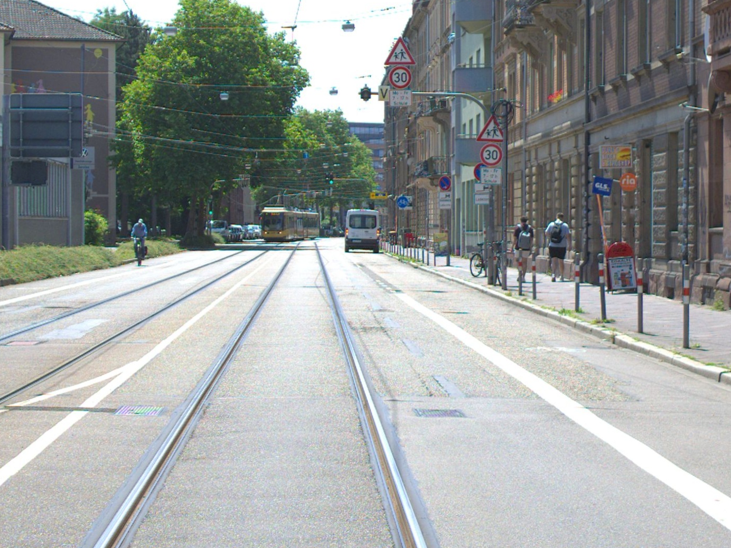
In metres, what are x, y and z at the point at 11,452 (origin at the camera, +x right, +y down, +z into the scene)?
(-2.31, 1.16, 11.86)

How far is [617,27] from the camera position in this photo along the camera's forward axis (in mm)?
45536

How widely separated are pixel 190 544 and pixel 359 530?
3.05 ft

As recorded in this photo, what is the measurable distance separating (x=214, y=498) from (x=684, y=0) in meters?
28.0

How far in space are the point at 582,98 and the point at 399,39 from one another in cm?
628

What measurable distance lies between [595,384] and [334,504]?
8.56 metres

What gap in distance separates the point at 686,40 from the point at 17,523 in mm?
28870

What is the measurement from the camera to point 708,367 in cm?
2012

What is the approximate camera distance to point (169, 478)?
11.1m

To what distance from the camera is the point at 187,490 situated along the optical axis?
10.5m

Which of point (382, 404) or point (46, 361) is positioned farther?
point (46, 361)

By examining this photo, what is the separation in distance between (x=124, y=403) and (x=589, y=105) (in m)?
36.0

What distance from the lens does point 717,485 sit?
36.2 ft

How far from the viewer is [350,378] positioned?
18.1 metres

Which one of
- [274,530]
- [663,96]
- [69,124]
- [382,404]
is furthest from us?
[69,124]

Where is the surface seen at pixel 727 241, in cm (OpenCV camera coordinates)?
(655, -59, 3275)

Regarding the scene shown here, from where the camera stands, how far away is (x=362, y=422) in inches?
552

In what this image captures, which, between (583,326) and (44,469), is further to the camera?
(583,326)

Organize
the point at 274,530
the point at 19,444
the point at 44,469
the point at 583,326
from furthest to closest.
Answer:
the point at 583,326, the point at 19,444, the point at 44,469, the point at 274,530

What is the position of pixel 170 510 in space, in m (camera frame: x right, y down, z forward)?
(-1.06, 1.28, 9.89)

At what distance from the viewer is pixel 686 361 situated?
21.2m

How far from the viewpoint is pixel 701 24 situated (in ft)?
114

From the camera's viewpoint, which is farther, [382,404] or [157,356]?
[157,356]
